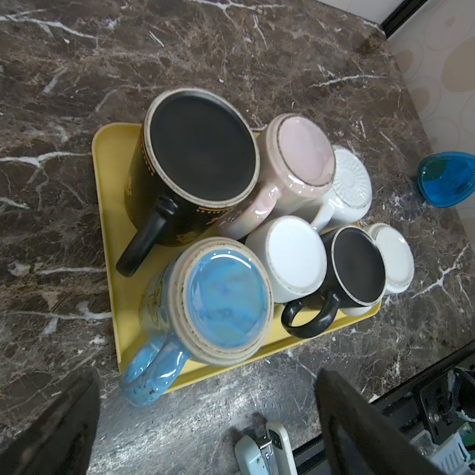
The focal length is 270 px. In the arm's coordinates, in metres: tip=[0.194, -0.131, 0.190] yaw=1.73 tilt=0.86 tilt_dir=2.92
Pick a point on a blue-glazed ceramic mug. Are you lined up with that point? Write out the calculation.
Blue-glazed ceramic mug: at (207, 305)
Going straight down, the gripper lands at: (150, 365)
Error right in the image ≈ 0.032 m
Error up in the image ≈ 0.034 m
Image right, in the arm's axes = (cos(yaw), sin(yaw)) = (cos(1.73), sin(1.73)) = (-0.159, 0.987)
Image up, in the arm's axes = (-sin(yaw), cos(yaw)) = (-0.987, -0.159)
Move = error right * image right + error up * image up = 0.032 * (-0.159, 0.987) + 0.034 * (-0.987, -0.159) = (-0.039, 0.026) m
New position = tip + move = (0.194, -0.131) + (-0.039, 0.026) = (0.155, -0.105) m
Distance to move = sqrt((-0.039)^2 + 0.026^2) = 0.047 m
Lined up (within 0.02 m)? 0.047 >= 0.02, so no
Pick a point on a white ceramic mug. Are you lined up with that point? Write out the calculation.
White ceramic mug: at (286, 244)
Going straight down, the gripper lands at: (150, 365)
Error right in the image ≈ 0.114 m
Error up in the image ≈ 0.086 m
Image right, in the arm's axes = (cos(yaw), sin(yaw)) = (cos(1.73), sin(1.73)) = (-0.159, 0.987)
Image up, in the arm's axes = (-sin(yaw), cos(yaw)) = (-0.987, -0.159)
Move = error right * image right + error up * image up = 0.114 * (-0.159, 0.987) + 0.086 * (-0.987, -0.159) = (-0.103, 0.099) m
New position = tip + move = (0.194, -0.131) + (-0.103, 0.099) = (0.091, -0.032) m
Distance to move = sqrt((-0.103)^2 + 0.099^2) = 0.143 m
Lined up (within 0.02 m)? 0.143 >= 0.02, so no
